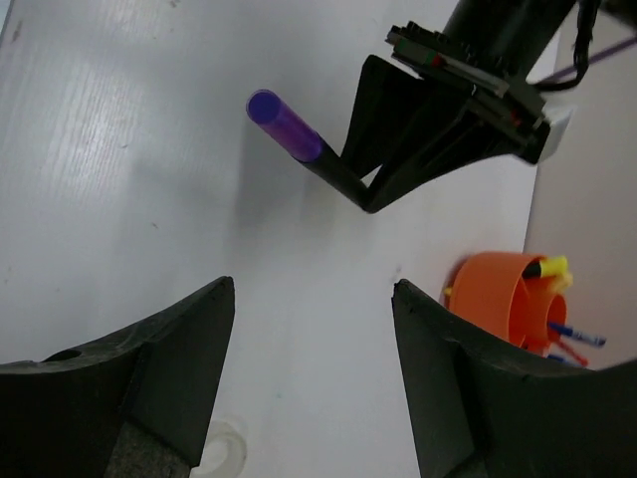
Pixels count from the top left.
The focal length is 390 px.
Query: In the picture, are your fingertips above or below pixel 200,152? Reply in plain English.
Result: In the picture, the fingertips are below pixel 200,152.
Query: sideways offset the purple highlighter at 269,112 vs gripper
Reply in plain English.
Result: Estimate: 1.7 centimetres to the left.
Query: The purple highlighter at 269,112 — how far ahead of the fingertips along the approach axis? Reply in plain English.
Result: 5.3 centimetres forward.
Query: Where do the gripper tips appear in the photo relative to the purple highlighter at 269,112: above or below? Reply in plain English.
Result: In the photo, the gripper tips are below the purple highlighter at 269,112.
